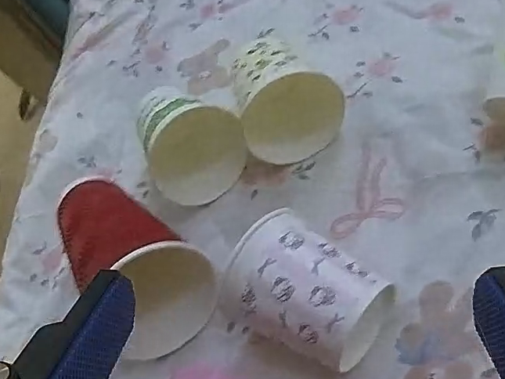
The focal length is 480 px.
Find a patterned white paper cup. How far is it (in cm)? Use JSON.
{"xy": [307, 296], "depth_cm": 21.8}
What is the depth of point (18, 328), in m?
0.324
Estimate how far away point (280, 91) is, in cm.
29.3
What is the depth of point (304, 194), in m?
0.318
